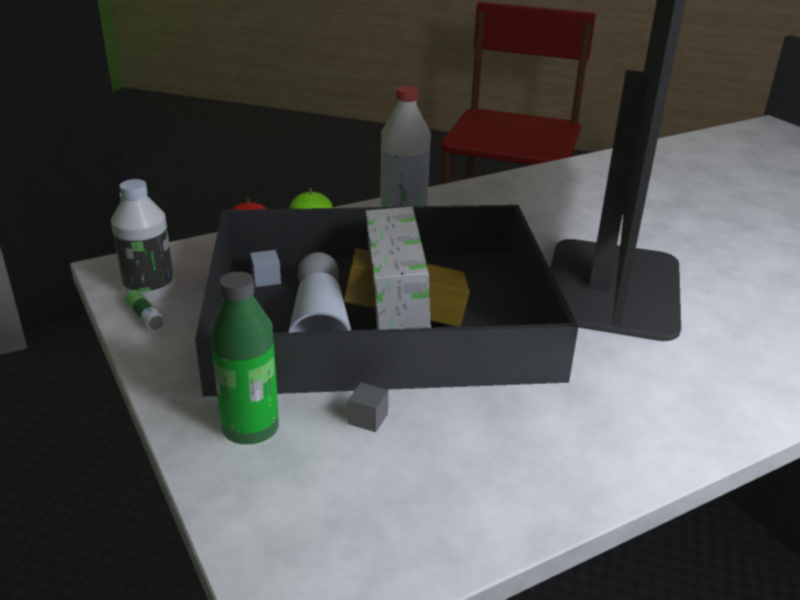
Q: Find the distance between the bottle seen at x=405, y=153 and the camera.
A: around 44.4 inches
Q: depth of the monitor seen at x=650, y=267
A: around 43.8 inches
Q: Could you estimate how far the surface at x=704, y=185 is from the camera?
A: around 54.2 inches
